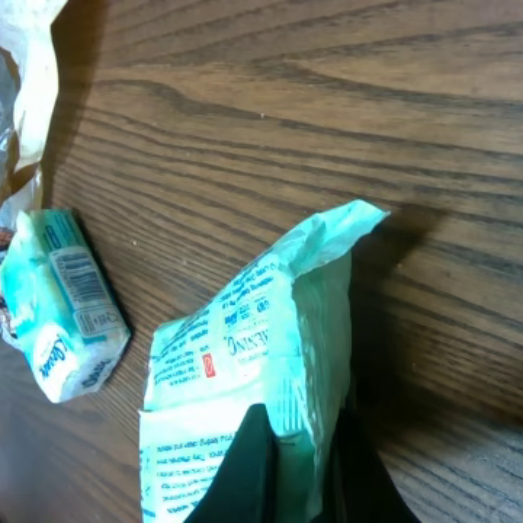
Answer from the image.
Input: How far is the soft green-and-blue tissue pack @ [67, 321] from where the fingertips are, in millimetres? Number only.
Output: 137
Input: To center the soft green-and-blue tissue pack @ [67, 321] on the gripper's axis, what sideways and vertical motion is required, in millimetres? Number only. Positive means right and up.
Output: [-101, -29]
